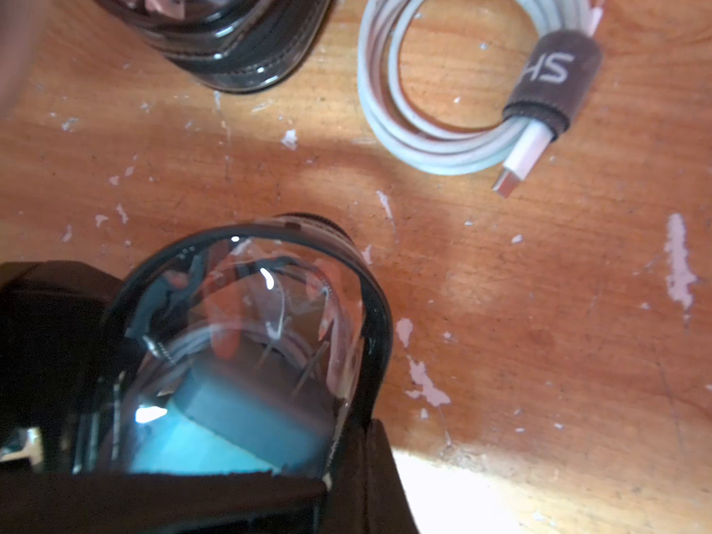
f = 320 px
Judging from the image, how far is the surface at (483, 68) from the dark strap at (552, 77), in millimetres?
28 mm.

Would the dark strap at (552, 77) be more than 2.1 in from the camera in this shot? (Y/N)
Y.

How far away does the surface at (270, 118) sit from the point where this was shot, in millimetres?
123 mm.

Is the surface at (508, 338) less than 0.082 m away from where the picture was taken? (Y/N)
N.

